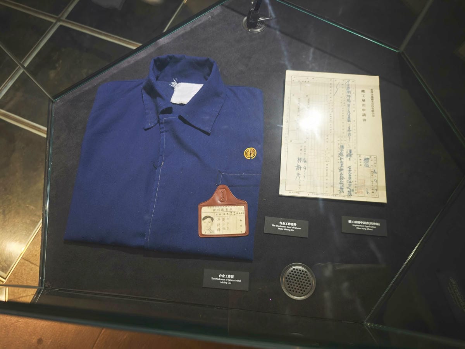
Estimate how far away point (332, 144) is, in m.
0.685
